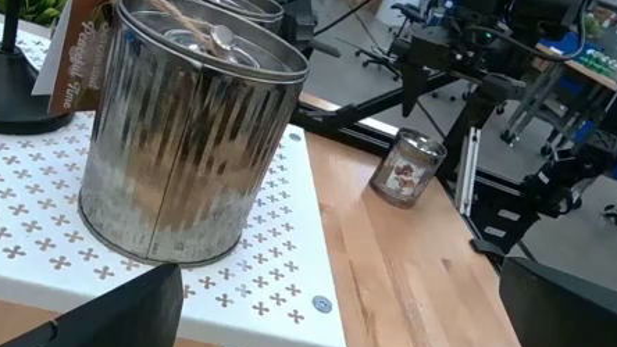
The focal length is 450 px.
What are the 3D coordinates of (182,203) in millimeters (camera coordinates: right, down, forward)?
(-48, 12, 171)

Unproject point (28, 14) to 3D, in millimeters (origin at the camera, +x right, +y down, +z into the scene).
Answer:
(-307, -174, 491)

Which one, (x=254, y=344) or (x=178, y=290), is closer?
(x=178, y=290)

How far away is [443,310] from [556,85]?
14.006 feet

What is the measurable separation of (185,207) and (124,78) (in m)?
0.051

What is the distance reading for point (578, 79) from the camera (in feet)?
12.819

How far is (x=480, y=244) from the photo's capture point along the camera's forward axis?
2.102 ft

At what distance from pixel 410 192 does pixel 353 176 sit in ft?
0.285

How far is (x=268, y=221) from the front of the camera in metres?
0.244

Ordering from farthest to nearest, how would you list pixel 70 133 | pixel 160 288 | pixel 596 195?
pixel 596 195 > pixel 70 133 > pixel 160 288

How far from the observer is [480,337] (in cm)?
46.6

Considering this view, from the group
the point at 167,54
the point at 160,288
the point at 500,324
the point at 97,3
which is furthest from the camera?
the point at 500,324

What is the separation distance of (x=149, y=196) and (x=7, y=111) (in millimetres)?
105

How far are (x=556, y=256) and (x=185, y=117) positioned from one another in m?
3.123

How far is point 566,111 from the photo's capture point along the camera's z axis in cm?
397.0

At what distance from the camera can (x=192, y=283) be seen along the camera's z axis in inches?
7.22

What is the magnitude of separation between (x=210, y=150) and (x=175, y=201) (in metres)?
0.026

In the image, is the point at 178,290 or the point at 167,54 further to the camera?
the point at 167,54

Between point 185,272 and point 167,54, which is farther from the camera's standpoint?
point 185,272

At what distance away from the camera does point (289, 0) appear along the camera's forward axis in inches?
26.36

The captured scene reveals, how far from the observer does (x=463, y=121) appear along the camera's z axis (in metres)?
0.768

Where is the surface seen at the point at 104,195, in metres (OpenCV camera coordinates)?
(-0.081, 0.009, 0.175)

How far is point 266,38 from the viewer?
0.202 m
